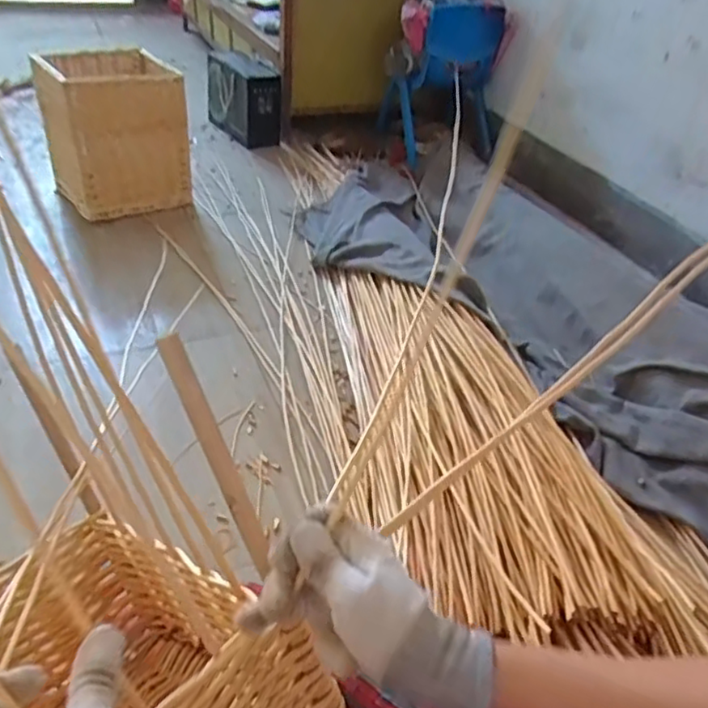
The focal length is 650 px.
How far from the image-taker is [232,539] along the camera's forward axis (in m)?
1.03

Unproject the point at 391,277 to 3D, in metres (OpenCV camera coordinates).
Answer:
(0.084, -0.172, 1.467)

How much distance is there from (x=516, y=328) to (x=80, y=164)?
114.7cm

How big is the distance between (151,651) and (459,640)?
1.356ft

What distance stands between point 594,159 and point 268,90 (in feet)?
3.45

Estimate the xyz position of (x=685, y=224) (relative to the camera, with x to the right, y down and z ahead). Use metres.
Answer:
(0.869, -0.338, 1.699)

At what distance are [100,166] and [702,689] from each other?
1.67 m

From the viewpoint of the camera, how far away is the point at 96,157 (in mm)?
1624

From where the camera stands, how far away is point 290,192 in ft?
6.48

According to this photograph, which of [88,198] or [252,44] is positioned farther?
[252,44]

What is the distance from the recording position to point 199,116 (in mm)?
2382

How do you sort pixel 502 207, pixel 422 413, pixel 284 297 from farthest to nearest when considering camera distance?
pixel 502 207
pixel 284 297
pixel 422 413

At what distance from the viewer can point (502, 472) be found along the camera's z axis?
1005 mm

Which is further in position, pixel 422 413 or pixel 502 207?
pixel 502 207

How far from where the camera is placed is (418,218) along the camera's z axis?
5.993 feet

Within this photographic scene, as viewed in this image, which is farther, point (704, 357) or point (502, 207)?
point (502, 207)

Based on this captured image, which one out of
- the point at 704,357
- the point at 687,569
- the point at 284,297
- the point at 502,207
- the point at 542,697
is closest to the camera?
the point at 542,697

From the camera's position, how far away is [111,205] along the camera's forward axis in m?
1.72

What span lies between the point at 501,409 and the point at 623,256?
85.2cm

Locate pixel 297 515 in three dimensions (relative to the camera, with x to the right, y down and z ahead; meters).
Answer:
(-0.095, 0.273, 1.080)

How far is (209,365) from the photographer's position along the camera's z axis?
1.33 m

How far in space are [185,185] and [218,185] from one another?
136 mm

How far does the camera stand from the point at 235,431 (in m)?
1.20
